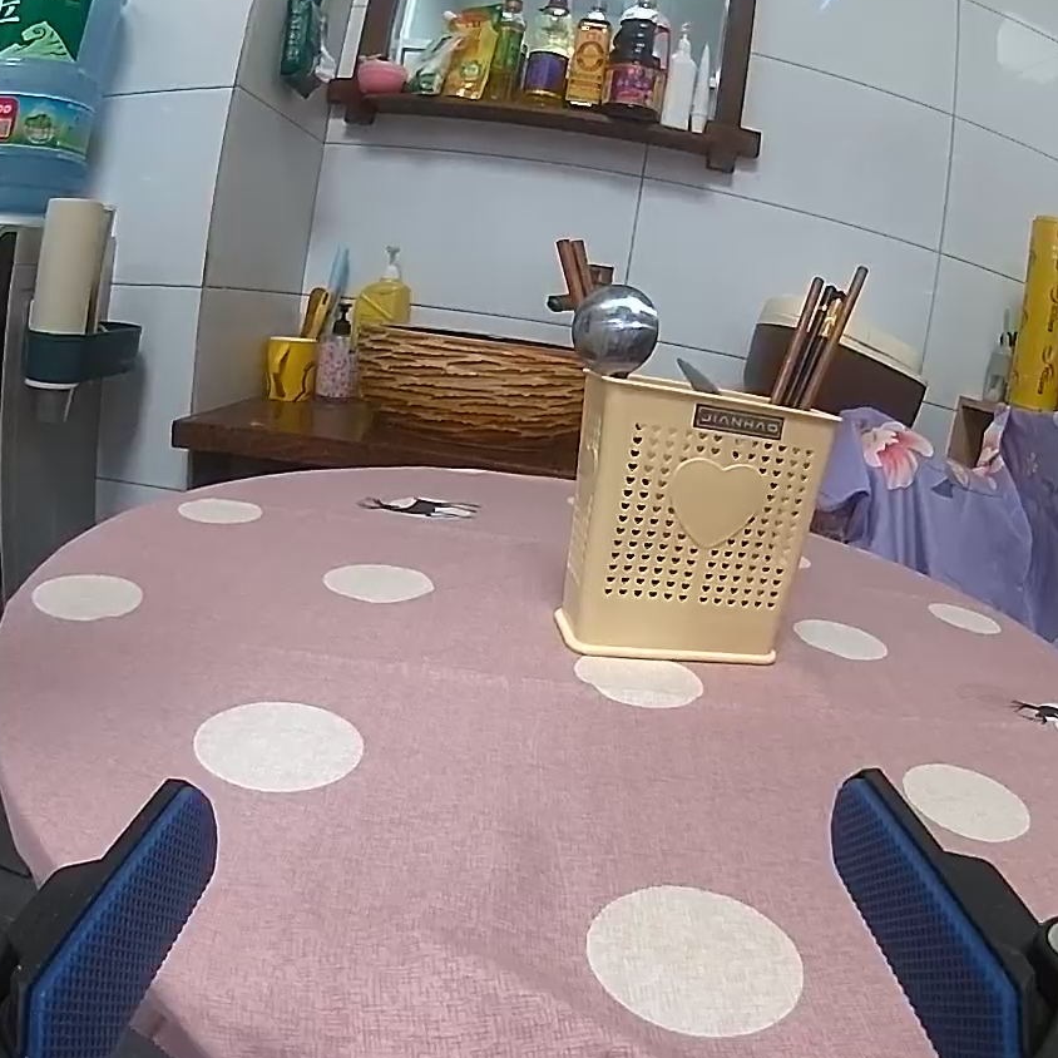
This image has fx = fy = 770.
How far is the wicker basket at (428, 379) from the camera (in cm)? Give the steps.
Physical size: about 13.0 cm
Opposite edges: (464, 434), (476, 334)
Size in pixels = sqrt((476 - 464)^2 + (434 - 334)^2) = 101 px
Distance = focal length * physical size / size in pixels = 770 * 13.0 / 101 = 99.1 cm
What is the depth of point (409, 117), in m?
1.24
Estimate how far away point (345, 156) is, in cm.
126.4
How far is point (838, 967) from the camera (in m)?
0.21
